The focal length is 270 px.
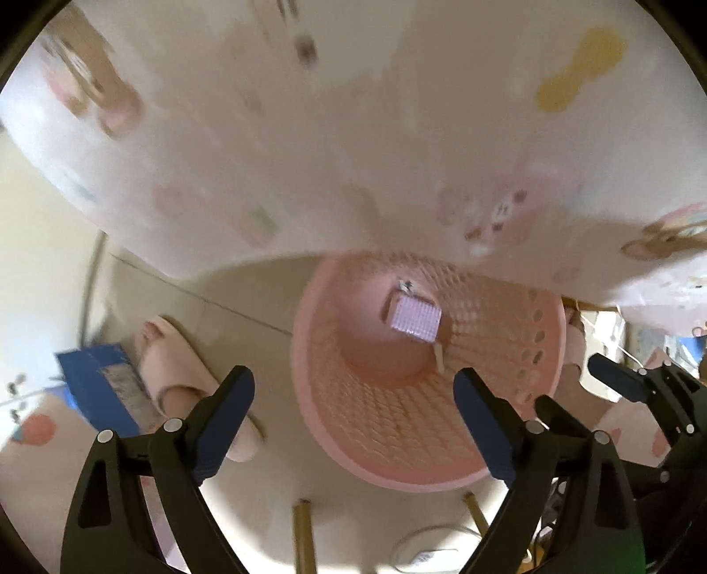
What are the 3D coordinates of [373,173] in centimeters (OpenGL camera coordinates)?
(0.9, 4.8, -10.0)

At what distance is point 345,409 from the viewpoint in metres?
0.25

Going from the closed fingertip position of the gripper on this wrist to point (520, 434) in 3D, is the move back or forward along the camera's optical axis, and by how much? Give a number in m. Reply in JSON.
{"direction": "back", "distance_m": 0.070}

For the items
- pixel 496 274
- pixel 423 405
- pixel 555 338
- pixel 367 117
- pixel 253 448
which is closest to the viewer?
pixel 367 117

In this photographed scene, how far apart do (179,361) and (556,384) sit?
0.46 meters

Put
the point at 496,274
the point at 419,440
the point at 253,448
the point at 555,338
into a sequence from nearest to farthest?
the point at 496,274
the point at 555,338
the point at 419,440
the point at 253,448

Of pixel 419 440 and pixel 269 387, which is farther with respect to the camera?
pixel 269 387

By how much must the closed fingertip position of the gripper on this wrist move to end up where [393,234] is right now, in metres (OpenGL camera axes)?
(0.025, 0.069, -0.021)

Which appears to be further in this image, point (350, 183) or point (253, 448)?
point (253, 448)

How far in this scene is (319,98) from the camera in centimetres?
6.4

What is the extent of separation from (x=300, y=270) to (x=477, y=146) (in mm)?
339

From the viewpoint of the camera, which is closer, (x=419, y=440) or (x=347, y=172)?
(x=347, y=172)

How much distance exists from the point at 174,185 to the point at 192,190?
1.1cm

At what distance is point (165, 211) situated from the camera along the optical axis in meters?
0.13

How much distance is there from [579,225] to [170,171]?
0.20 metres

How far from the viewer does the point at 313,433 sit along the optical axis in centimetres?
17.1

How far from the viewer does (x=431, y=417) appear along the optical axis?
28.8 centimetres

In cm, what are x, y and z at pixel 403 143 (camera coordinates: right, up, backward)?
(1.7, 5.0, -7.9)

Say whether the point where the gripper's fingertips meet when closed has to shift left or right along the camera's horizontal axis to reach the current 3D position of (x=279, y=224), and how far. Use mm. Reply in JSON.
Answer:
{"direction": "left", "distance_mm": 44}

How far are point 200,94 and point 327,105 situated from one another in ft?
0.14

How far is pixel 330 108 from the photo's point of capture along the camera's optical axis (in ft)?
0.22

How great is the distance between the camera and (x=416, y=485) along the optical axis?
175mm

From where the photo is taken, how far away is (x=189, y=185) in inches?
4.65

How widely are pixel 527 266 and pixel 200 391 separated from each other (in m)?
0.40

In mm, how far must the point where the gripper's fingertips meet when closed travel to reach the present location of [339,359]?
226

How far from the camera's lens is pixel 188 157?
97 mm

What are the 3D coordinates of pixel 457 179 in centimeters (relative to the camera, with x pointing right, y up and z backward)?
(4.0, 4.3, -9.1)
